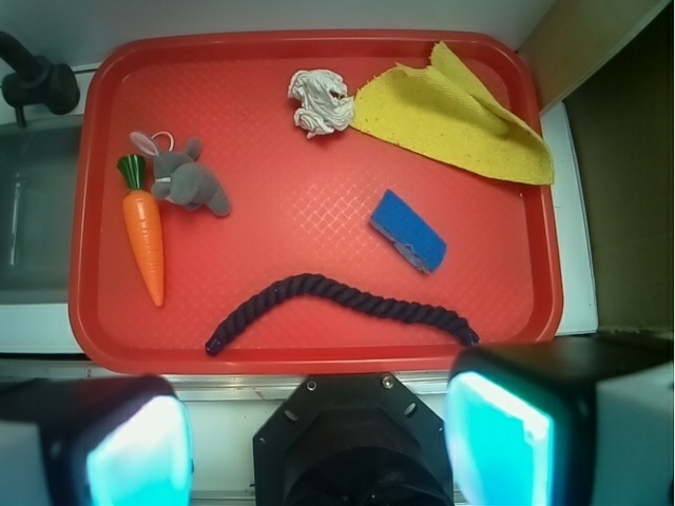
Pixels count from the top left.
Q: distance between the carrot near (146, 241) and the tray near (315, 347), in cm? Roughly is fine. 16 cm
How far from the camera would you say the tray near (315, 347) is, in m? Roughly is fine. 0.28 m
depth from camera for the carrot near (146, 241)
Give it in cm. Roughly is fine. 27 cm
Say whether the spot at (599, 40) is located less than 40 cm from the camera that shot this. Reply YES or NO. YES
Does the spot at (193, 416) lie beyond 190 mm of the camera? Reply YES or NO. YES
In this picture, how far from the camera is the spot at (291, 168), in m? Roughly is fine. 0.30 m
